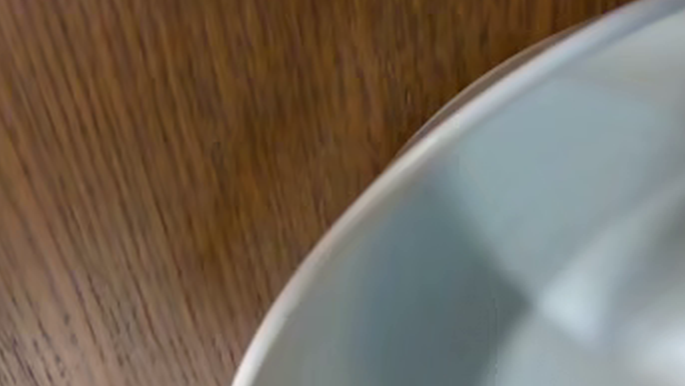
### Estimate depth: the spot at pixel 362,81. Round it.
roughly 4 inches

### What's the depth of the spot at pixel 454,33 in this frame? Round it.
roughly 4 inches

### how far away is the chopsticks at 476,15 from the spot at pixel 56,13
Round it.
The camera can't see the chopsticks from here.

